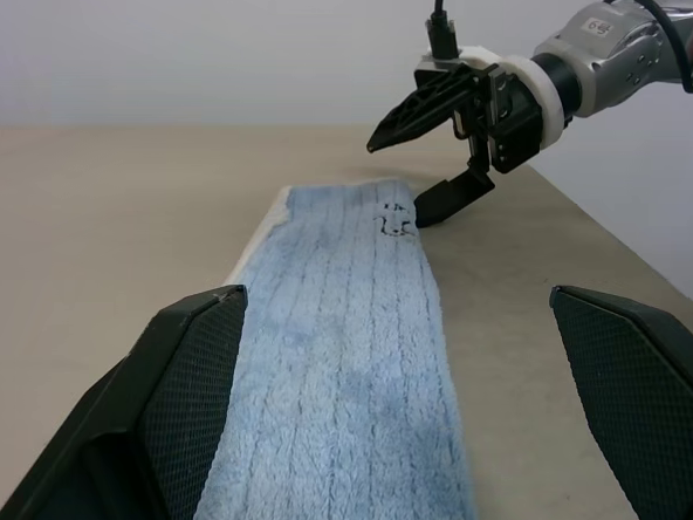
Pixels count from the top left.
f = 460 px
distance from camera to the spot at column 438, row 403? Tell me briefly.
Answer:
Maybe 6.5 in.
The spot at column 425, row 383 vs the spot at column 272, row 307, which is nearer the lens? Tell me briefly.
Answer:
The spot at column 425, row 383, it seems.
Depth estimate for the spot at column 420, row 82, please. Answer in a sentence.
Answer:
I'd estimate 12.7 in.
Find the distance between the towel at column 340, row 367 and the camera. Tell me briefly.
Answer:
Close to 7.2 in.
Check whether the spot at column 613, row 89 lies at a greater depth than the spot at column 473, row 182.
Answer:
nope
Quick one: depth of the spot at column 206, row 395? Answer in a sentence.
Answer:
I'd say 3.1 in.
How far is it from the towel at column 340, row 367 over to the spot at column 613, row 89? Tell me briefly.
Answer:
About 9.2 in apart.
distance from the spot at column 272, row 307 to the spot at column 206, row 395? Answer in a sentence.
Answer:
The distance is about 5.6 in.
